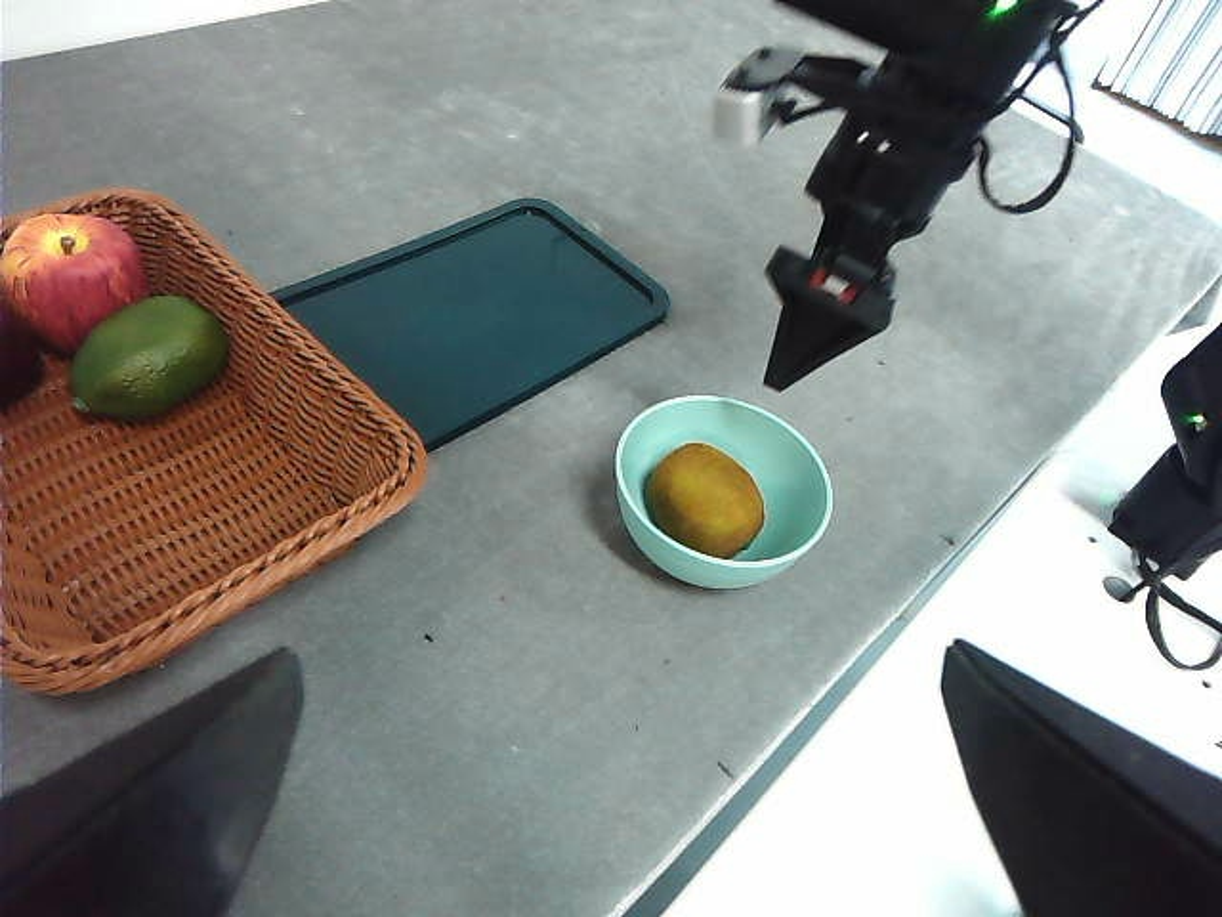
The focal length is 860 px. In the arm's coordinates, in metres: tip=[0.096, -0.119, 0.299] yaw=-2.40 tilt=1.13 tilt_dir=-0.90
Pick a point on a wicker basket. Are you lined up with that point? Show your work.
Wicker basket: at (251, 478)
Where the gripper would land if lowered vertically: below the picture
Offset right in the picture ≈ -0.164 m
Offset up in the picture ≈ 0.249 m
Picture right, in the arm's axes = (cos(yaw), sin(yaw)) = (cos(-2.40), sin(-2.40)) = (-0.737, -0.675)
Picture up, in the arm's axes = (-sin(yaw), cos(yaw)) = (0.675, -0.737)
Move = offset right × picture right + offset up × picture up = -0.164 × (-0.737, -0.675) + 0.249 × (0.675, -0.737) = (0.289, -0.073) m
Goal = tip + move = (0.096, -0.119) + (0.289, -0.073) = (0.385, -0.192) m
Distance to move = √(0.289² + (-0.073)²) = 0.298 m
Lined up (within 0.02 m)? 0.298 ≥ 0.02, so no
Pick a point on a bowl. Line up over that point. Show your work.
Bowl: at (800, 470)
Where the gripper would land if lowered vertically: below the picture
Offset right in the picture ≈ 0.135 m
Offset up in the picture ≈ 0.276 m
Picture right, in the arm's axes = (cos(yaw), sin(yaw)) = (cos(-2.40), sin(-2.40)) = (-0.737, -0.675)
Picture up, in the arm's axes = (-sin(yaw), cos(yaw)) = (0.675, -0.737)
Move = offset right × picture right + offset up × picture up = 0.135 × (-0.737, -0.675) + 0.276 × (0.675, -0.737) = (0.087, -0.295) m
Goal = tip + move = (0.096, -0.119) + (0.087, -0.295) = (0.183, -0.414) m
Distance to move = √(0.087² + (-0.295)²) = 0.308 m
Lined up to begin with (within 0.02 m)? 0.308 ≥ 0.02, so no
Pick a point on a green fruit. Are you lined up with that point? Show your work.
Green fruit: at (147, 356)
Where the gripper would land if lowered vertically: below the picture
Offset right in the picture ≈ -0.216 m
Offset up in the picture ≈ 0.282 m
Picture right, in the arm's axes = (cos(yaw), sin(yaw)) = (cos(-2.40), sin(-2.40)) = (-0.737, -0.675)
Picture up, in the arm's axes = (-sin(yaw), cos(yaw)) = (0.675, -0.737)
Move = offset right × picture right + offset up × picture up = -0.216 × (-0.737, -0.675) + 0.282 × (0.675, -0.737) = (0.350, -0.062) m
Goal = tip + move = (0.096, -0.119) + (0.350, -0.062) = (0.446, -0.181) m
Distance to move = √(0.350² + (-0.062)²) = 0.355 m
Lined up (within 0.02 m)? 0.355 ≥ 0.02, so no
